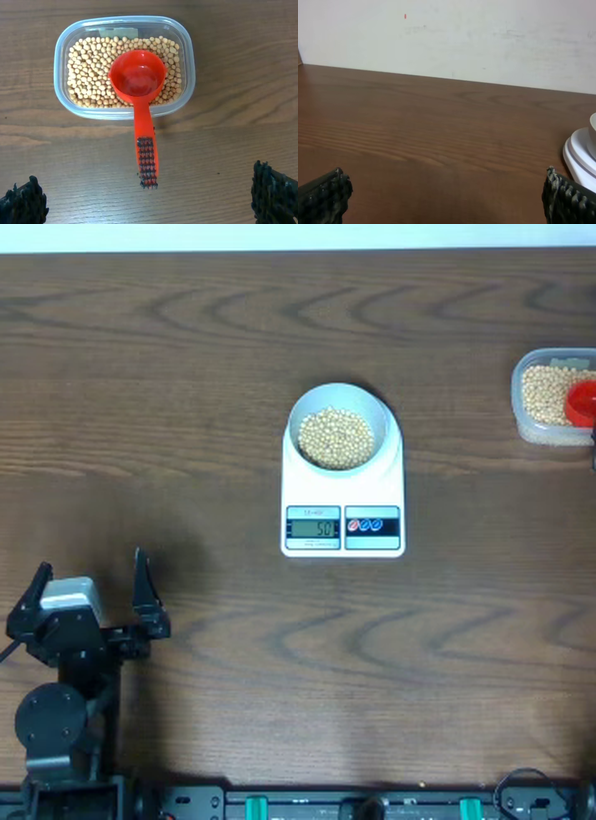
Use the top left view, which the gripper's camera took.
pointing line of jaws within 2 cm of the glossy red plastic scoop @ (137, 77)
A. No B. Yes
B
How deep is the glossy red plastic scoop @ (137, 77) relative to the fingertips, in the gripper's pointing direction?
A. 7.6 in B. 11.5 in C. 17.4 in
A
